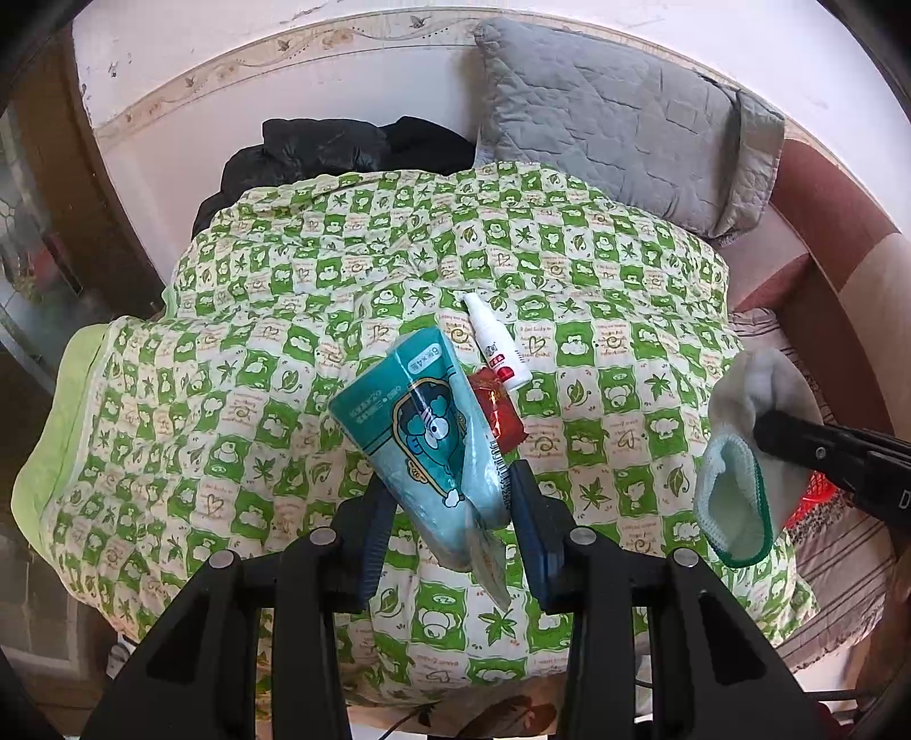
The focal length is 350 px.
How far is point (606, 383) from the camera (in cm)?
30.4
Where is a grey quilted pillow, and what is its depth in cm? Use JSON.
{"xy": [669, 142], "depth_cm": 45.8}
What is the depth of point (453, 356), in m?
0.12
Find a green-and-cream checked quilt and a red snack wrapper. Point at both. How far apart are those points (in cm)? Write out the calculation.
Green-and-cream checked quilt: at (210, 443), depth: about 25.4 cm
Red snack wrapper: at (495, 402), depth: about 26.6 cm
Difference in the image plane: about 25.2 cm
Depth difference = 26.6 - 25.4 = 1.2 cm
Straight-line distance = sqrt(difference in the image plane^2 + depth difference^2) = sqrt(25.2^2 + 1.2^2) = 25.2 cm
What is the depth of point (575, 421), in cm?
29.3
